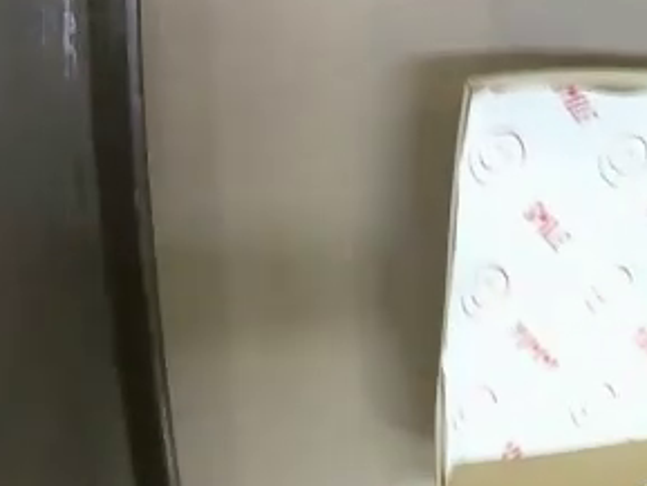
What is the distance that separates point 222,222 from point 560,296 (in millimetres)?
112

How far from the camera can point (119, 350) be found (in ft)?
0.809

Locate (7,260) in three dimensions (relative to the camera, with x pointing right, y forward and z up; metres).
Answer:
(-0.096, 0.234, -0.005)

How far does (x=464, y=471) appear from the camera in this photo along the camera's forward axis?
0.271 m

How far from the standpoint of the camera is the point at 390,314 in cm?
25.5

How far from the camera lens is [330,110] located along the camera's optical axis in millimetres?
232

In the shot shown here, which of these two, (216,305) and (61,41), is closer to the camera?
(61,41)

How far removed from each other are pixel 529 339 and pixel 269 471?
99 mm

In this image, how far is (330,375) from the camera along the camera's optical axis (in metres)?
0.260

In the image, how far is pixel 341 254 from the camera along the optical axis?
24.7 centimetres

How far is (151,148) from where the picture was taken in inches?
9.11

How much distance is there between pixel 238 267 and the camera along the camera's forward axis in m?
0.245

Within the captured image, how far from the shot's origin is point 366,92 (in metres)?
0.232

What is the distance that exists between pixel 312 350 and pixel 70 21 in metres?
0.124

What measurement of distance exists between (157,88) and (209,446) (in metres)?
0.118

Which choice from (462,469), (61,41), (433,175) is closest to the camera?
(61,41)

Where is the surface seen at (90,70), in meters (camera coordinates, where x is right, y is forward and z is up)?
(-0.066, 0.219, 0.048)

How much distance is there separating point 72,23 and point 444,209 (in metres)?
0.123

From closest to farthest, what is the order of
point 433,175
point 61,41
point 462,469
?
point 61,41 → point 433,175 → point 462,469

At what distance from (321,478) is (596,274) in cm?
11.7

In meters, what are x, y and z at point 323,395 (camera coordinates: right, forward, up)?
(0.000, 0.262, -0.050)

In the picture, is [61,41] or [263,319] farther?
[263,319]

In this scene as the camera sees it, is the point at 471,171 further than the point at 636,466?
No
